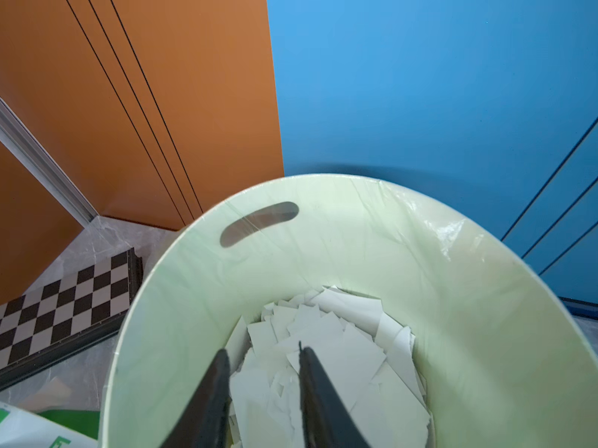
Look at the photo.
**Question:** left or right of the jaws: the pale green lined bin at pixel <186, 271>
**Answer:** left

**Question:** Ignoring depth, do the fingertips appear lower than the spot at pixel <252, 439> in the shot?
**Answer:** no

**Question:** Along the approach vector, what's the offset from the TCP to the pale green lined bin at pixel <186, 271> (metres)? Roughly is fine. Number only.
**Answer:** 0.12

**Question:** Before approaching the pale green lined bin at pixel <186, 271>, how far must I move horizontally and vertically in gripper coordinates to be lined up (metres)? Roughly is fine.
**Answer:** left 0.07 / down 0.05

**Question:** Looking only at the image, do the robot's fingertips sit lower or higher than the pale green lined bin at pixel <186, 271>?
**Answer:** lower

